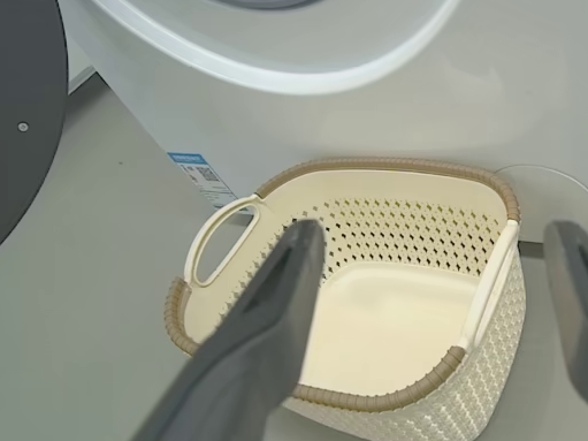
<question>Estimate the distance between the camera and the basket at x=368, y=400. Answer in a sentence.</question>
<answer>I'd say 0.382 m.</answer>
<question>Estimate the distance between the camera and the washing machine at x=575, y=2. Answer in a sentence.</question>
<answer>I'd say 0.333 m.</answer>
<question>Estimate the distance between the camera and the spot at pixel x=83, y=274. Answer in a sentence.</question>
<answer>I'd say 0.943 m.</answer>
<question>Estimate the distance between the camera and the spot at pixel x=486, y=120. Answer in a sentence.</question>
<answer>I'd say 0.438 m.</answer>
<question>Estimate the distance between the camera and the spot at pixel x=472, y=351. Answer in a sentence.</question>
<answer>I'd say 0.360 m.</answer>
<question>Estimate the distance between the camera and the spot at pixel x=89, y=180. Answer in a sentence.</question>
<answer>I'd say 1.183 m.</answer>
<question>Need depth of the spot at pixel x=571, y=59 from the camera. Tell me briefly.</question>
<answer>Estimated at 0.361 m.</answer>
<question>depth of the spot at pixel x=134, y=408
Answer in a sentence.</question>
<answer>It's roughly 0.663 m from the lens.</answer>
